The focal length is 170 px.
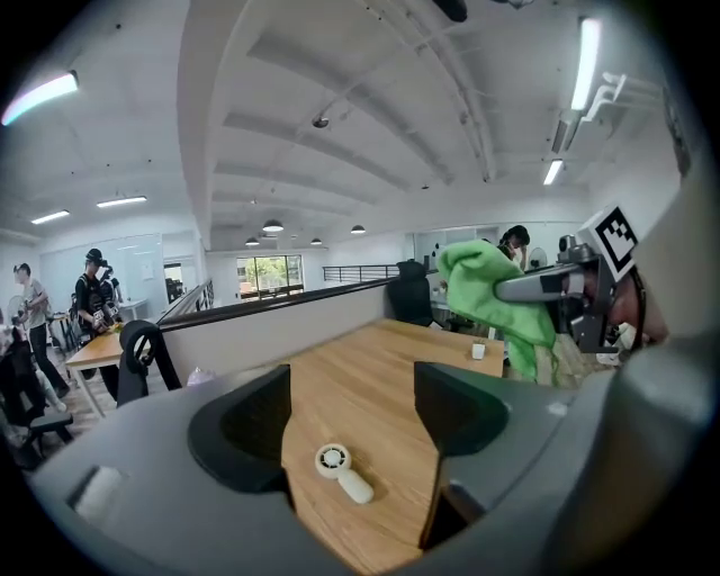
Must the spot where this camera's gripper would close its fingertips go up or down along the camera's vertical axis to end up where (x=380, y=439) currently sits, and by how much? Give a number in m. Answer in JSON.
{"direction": "down", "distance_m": 0.323}

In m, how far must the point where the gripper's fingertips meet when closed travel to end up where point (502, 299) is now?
0.167

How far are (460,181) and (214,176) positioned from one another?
6.719 meters

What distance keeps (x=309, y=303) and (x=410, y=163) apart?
4758mm

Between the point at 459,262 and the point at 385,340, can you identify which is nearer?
the point at 459,262

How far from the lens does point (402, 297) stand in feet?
4.321

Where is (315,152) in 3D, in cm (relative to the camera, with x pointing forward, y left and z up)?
(315.4, 90.6, 296.1)

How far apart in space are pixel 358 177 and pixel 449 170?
260.6 centimetres

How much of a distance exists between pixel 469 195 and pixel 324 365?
5878 mm

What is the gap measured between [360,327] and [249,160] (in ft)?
14.015

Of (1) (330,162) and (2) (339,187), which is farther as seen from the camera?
(2) (339,187)

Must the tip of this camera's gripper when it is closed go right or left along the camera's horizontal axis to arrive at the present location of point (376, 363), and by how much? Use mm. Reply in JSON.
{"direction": "right", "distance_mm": 75}

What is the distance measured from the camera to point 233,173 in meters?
2.999

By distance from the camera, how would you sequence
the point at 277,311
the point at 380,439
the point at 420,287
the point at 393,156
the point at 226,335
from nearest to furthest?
the point at 380,439
the point at 226,335
the point at 277,311
the point at 420,287
the point at 393,156

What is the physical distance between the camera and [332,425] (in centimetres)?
37.7

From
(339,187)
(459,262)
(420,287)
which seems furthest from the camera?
(339,187)

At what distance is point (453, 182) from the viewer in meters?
4.405

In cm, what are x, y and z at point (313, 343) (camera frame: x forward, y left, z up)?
(85.3, 22.7, -30.9)

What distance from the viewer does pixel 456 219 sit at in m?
4.653

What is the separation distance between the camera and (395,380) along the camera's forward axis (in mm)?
550

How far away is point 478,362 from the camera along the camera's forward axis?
56.4cm

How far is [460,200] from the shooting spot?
442.5cm

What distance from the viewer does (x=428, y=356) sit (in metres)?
0.679

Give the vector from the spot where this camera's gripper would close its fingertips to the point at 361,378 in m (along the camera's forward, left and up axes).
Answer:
(0.469, -0.012, -0.292)

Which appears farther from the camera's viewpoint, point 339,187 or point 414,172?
point 339,187

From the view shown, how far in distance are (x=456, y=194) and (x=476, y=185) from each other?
678mm

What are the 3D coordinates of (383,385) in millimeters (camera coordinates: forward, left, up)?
(533, -92, -346)
